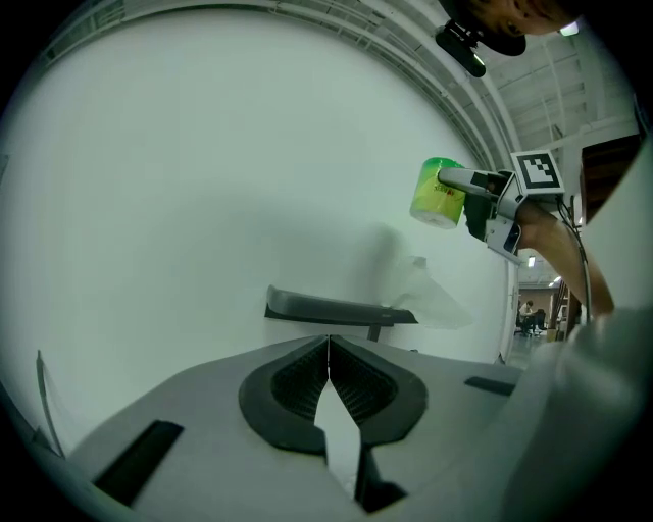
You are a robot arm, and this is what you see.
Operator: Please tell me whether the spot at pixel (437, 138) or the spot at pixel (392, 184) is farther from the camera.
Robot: the spot at pixel (437, 138)
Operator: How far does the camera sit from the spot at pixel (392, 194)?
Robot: 33.8 cm
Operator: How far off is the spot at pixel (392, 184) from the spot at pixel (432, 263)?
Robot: 24.8 cm
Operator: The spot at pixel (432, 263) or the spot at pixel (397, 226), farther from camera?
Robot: the spot at pixel (432, 263)
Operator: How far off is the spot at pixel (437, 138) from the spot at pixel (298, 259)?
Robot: 84.7 cm
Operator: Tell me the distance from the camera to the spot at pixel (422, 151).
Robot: 43.2 cm
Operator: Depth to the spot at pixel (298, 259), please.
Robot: 24.5 cm
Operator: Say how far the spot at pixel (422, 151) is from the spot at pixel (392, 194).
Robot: 31.4 cm
